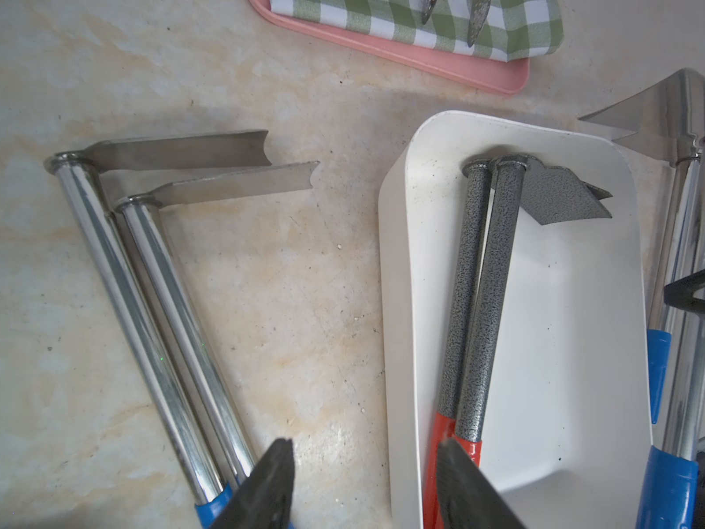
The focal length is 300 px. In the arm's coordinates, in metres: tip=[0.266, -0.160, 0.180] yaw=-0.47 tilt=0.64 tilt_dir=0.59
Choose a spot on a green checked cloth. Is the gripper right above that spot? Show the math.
Green checked cloth: pixel (524, 30)
Going straight down, the gripper lands at: (287, 353)
Error right in the image ≈ 0.251 m
Error up in the image ≈ 0.319 m
Image right, in the arm's axes = (cos(yaw), sin(yaw)) = (cos(-0.47), sin(-0.47)) = (0.892, -0.453)
Image up, in the arm's axes = (-sin(yaw), cos(yaw)) = (0.453, 0.892)
Move = error right × image right + error up × image up = 0.251 × (0.892, -0.453) + 0.319 × (0.453, 0.892) = (0.368, 0.171) m
Goal = tip + move = (0.266, -0.160) + (0.368, 0.171) = (0.634, 0.011) m
Length of the move = √(0.368² + 0.171²) = 0.406 m
Lined up (within 0.02 m)? 0.406 ≥ 0.02, so no
